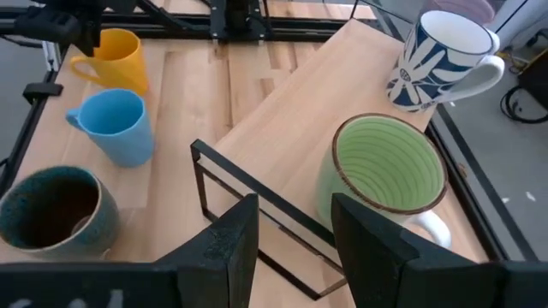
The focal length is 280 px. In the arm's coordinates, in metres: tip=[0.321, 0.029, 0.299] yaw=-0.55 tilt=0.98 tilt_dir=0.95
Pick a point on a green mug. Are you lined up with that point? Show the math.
Green mug: pixel (386, 171)
Going straight down, the gripper lands at: (254, 306)
Gap right in the picture ≈ 0.107 m
Gap up in the picture ≈ 0.086 m
Picture right, in the arm's axes = (cos(yaw), sin(yaw)) = (cos(-0.55), sin(-0.55)) = (0.853, -0.523)
Picture up, in the arm's axes = (-sin(yaw), cos(yaw)) = (0.523, 0.853)
Move = gap right · picture right + gap up · picture up = 0.107 · (0.853, -0.523) + 0.086 · (0.523, 0.853) = (0.136, 0.017) m
Goal = tip + move = (0.321, 0.029) + (0.136, 0.017) = (0.457, 0.046) m
Length of the move = √(0.136² + 0.017²) = 0.137 m
Lined up (within 0.02 m)? 0.137 ≥ 0.02, so no
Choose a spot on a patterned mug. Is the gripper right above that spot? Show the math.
Patterned mug: pixel (445, 56)
Going straight down, the gripper lands at: (254, 306)
Gap right in the picture ≈ 0.188 m
Gap up in the picture ≈ 0.215 m
Picture right, in the arm's axes = (cos(yaw), sin(yaw)) = (cos(-0.55), sin(-0.55)) = (0.853, -0.523)
Picture up, in the arm's axes = (-sin(yaw), cos(yaw)) = (0.523, 0.853)
Move = gap right · picture right + gap up · picture up = 0.188 · (0.853, -0.523) + 0.215 · (0.523, 0.853) = (0.273, 0.085) m
Goal = tip + move = (0.321, 0.029) + (0.273, 0.085) = (0.594, 0.114) m
Length of the move = √(0.273² + 0.085²) = 0.286 m
Lined up (within 0.02 m)? 0.286 ≥ 0.02, so no
